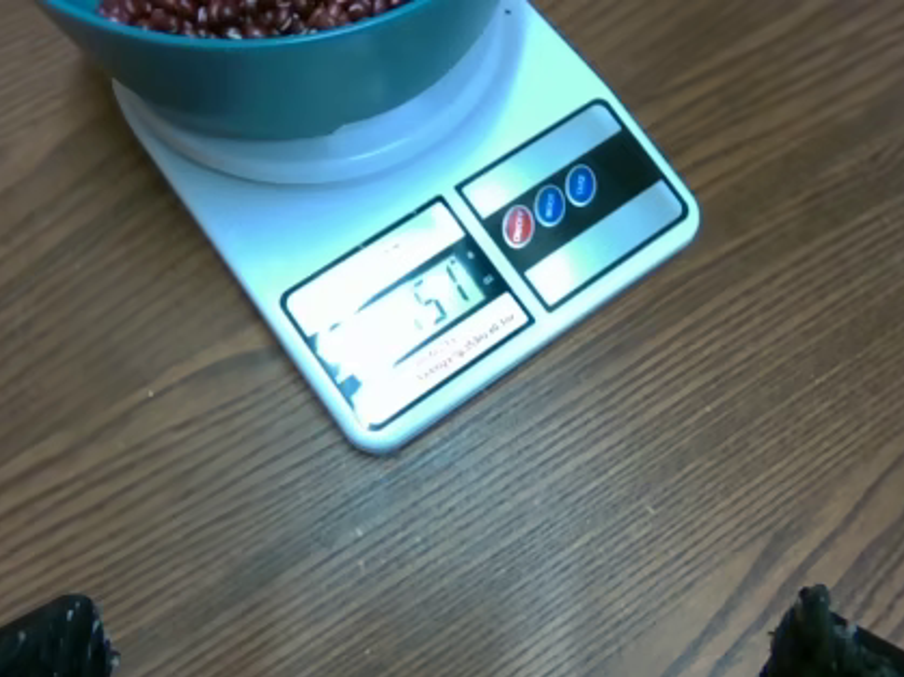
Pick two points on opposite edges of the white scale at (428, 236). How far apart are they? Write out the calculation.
True size ≈ 15.1 cm
Edges: (241, 279), (571, 47)
Size in pixels = √((571 − 241)² + (279 − 47)²) = 403 px
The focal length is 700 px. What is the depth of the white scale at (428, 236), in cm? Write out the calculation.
Depth = focal length × true size ÷ size in pixels = 700 × 15.1 ÷ 403 = 26.2 cm
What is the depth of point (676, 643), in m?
0.226
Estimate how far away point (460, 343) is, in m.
0.236
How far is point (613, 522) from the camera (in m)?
0.236
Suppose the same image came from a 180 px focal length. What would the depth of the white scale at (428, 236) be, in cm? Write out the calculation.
Depth = focal length × true size ÷ size in pixels = 180 × 15.1 ÷ 403 = 6.7 cm
